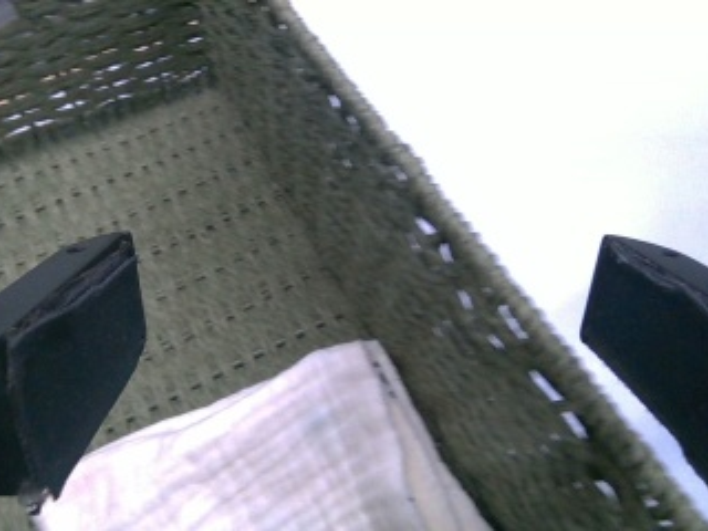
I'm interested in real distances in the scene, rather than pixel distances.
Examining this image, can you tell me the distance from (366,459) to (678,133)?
282mm

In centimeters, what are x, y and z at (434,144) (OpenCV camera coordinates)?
(4.8, -7.2, 29.1)

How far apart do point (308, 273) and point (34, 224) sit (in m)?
0.149

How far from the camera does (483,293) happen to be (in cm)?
12.3

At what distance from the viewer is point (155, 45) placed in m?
0.272

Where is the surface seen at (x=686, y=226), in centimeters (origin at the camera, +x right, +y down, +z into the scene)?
(18.5, -2.2, 27.5)

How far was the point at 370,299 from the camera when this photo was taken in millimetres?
205

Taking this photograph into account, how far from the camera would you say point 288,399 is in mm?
180

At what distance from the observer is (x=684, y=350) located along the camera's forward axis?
0.072 metres

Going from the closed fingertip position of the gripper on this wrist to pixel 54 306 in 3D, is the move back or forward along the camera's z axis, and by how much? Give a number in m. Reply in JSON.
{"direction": "back", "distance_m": 0.045}

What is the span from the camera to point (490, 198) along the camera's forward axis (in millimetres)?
275

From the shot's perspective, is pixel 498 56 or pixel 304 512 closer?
pixel 304 512

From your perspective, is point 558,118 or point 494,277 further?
point 558,118

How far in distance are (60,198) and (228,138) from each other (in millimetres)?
98

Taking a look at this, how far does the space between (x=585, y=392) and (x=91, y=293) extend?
10.0 centimetres

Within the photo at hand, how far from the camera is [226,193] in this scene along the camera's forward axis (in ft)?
0.861

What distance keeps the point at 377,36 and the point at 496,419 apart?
0.280 metres

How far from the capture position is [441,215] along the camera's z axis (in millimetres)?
126

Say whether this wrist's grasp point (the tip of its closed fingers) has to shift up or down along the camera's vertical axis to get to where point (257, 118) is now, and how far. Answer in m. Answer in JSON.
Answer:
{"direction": "up", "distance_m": 0.079}

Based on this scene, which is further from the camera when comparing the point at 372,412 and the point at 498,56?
the point at 498,56

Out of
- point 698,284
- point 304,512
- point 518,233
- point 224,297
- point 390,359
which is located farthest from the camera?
point 518,233

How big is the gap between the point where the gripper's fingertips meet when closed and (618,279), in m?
0.049

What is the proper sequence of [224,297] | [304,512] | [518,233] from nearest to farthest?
[304,512]
[224,297]
[518,233]

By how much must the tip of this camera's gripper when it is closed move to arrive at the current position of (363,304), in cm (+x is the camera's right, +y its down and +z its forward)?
(0.0, 1.5, 10.4)

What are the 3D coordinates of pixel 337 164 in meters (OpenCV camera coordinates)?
(-0.006, -0.036, 0.174)

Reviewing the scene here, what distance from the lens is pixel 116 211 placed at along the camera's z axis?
253 millimetres

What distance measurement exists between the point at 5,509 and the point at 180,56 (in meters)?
0.249
